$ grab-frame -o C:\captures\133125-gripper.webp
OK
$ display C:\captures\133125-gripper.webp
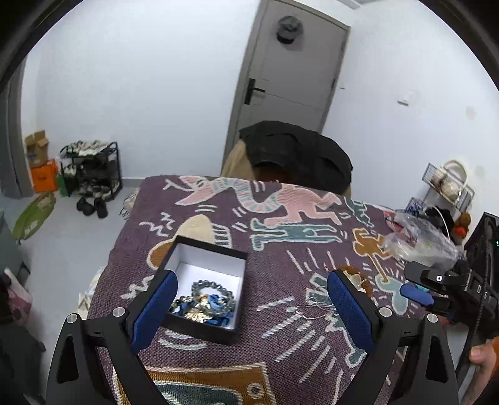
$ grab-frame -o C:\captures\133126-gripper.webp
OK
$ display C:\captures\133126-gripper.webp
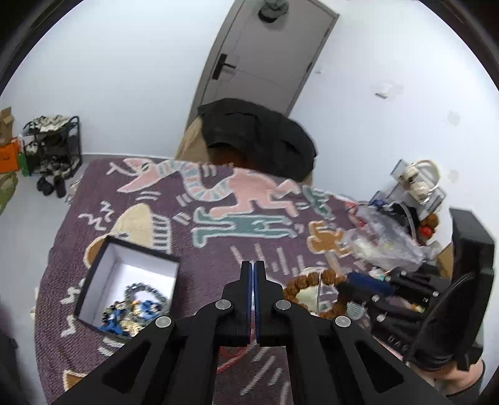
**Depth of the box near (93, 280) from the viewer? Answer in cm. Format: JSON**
{"answer_cm": 15.7}

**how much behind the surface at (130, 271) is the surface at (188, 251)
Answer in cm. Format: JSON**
{"answer_cm": 6.8}

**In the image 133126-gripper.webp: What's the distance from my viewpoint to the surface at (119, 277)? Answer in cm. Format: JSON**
{"answer_cm": 21.2}

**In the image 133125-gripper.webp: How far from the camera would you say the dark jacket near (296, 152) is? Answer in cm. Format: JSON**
{"answer_cm": 69.3}

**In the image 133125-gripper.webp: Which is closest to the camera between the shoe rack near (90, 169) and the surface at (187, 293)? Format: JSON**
{"answer": "surface at (187, 293)"}

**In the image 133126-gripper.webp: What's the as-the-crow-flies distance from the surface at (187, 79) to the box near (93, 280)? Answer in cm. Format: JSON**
{"answer_cm": 155.6}

